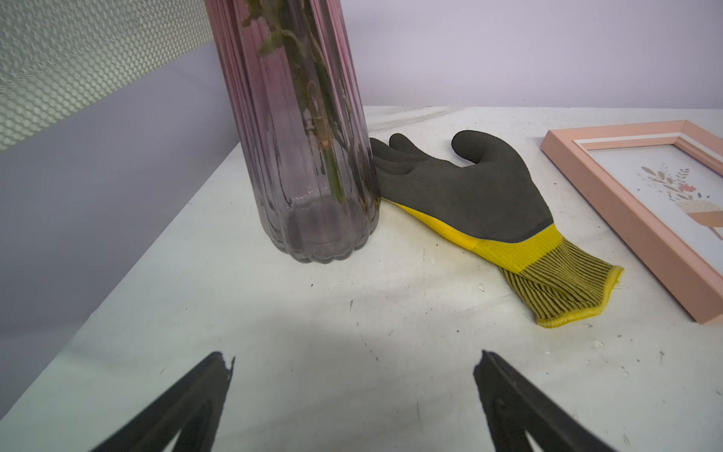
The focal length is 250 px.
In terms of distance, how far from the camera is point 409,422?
5.40 inches

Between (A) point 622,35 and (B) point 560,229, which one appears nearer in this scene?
(B) point 560,229

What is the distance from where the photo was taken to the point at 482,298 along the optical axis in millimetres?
178

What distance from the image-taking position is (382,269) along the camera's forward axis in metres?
0.202

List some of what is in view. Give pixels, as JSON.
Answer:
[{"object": "ribbed glass vase", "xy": [309, 157]}]

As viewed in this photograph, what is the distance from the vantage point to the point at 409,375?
5.98 inches

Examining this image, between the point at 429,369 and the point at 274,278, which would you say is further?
the point at 274,278

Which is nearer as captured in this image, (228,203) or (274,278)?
(274,278)

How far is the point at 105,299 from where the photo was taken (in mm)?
211

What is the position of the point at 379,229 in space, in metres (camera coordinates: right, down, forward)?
(0.020, 0.006, 0.230)

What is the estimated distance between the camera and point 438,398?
0.470 feet

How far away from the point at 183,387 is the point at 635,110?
526 mm

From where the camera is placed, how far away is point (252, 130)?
17.1 cm

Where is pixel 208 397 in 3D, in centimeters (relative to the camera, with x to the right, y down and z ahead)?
(-4.9, 5.4, 8.3)

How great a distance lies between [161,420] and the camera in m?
0.064

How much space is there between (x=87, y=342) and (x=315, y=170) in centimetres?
20.8

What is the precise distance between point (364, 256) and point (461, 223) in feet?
0.264

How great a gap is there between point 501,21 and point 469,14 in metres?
0.042
